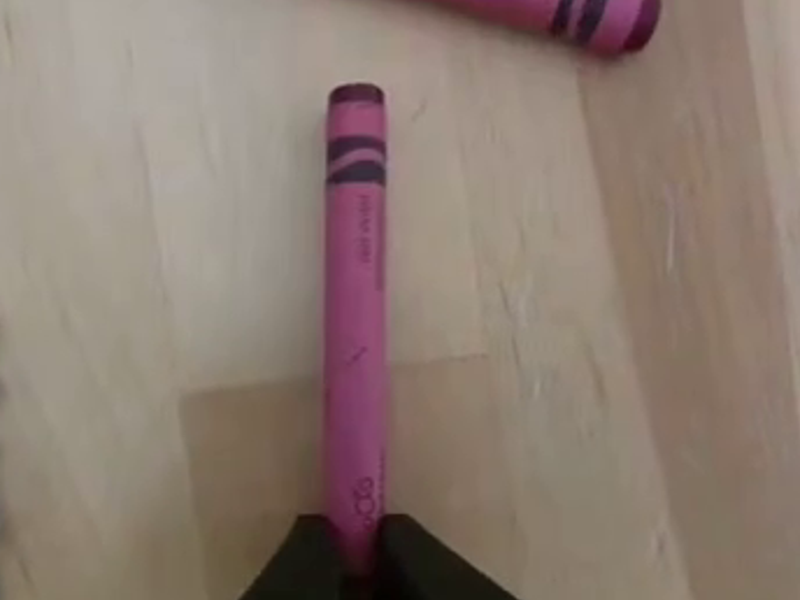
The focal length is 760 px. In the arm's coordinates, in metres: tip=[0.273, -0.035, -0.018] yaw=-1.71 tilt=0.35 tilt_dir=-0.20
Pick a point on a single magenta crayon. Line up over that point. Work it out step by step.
Single magenta crayon: at (354, 343)
Going straight down, the gripper lands at: (367, 544)
Gap right in the picture ≈ -0.004 m
Gap up in the picture ≈ 0.028 m
Picture right, in the arm's axes = (cos(yaw), sin(yaw)) = (cos(-1.71), sin(-1.71)) = (-0.139, -0.990)
Picture up, in the arm's axes = (-sin(yaw), cos(yaw)) = (0.990, -0.139)
Move = gap right × picture right + gap up × picture up = -0.004 × (-0.139, -0.990) + 0.028 × (0.990, -0.139) = (0.028, 0.000) m
Target = tip + move = (0.273, -0.035) + (0.028, 0.000) = (0.301, -0.035) m
Length of the move = √(0.028² + 0.000²) = 0.028 m
Lined up before moving (within 0.02 m)? 0.028 ≥ 0.02, so no
